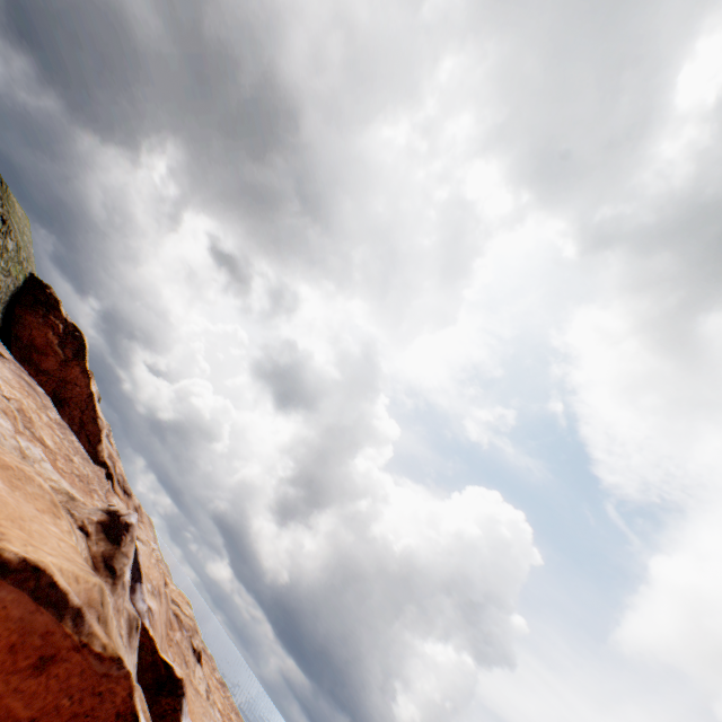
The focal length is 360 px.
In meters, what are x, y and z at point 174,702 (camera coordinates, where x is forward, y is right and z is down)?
(24.64, -12.74, 23.29)

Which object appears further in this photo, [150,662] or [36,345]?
[36,345]

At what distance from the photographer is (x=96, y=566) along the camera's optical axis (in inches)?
798

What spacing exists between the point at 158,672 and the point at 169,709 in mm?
2279

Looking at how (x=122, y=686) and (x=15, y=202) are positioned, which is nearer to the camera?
(x=122, y=686)

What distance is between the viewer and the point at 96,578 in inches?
363

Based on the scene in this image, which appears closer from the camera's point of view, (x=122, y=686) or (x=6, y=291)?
(x=122, y=686)

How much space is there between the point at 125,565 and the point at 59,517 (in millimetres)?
13791

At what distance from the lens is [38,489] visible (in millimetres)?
11391

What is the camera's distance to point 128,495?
52781 millimetres

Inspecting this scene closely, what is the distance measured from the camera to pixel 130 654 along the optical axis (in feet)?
68.0

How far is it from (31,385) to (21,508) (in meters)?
28.9

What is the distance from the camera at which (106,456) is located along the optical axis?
161 ft

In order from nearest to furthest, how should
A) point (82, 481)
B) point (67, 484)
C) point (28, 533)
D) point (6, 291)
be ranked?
point (28, 533)
point (67, 484)
point (82, 481)
point (6, 291)

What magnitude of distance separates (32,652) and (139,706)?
4.20 m

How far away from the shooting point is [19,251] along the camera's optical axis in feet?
140

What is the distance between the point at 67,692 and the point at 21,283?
172 ft

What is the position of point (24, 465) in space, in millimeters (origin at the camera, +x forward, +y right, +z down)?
(11555, -10778, 3340)

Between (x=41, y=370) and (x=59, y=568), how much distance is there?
4563 cm

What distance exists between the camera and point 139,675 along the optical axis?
25250 millimetres

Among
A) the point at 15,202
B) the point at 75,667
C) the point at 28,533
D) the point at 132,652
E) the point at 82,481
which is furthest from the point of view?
the point at 15,202

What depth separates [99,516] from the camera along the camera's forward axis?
22.4 metres

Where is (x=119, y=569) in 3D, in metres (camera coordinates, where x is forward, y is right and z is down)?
(21.45, -14.38, 12.37)
